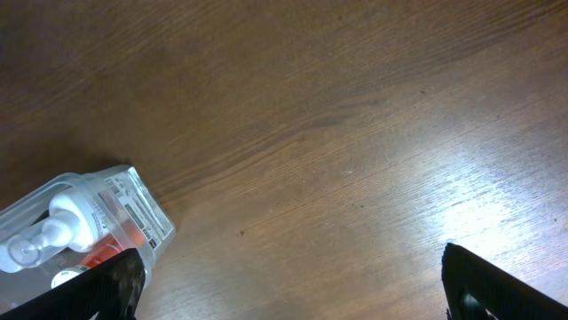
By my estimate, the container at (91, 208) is 26 centimeters from the camera.
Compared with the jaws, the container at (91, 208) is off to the left.
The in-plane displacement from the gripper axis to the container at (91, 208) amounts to 18 centimeters to the left and 8 centimeters down.
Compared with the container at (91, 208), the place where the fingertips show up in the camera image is lower.
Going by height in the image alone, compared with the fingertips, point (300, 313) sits lower.
